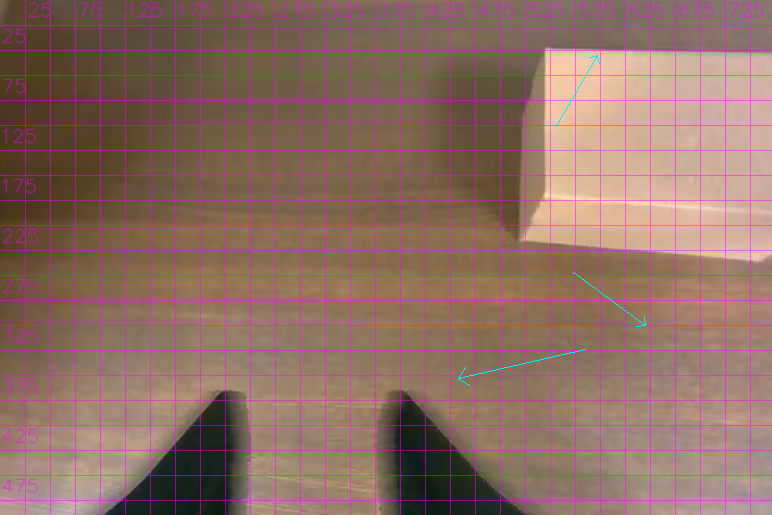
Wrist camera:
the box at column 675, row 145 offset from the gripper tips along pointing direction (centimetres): 28.7
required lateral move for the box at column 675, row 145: right
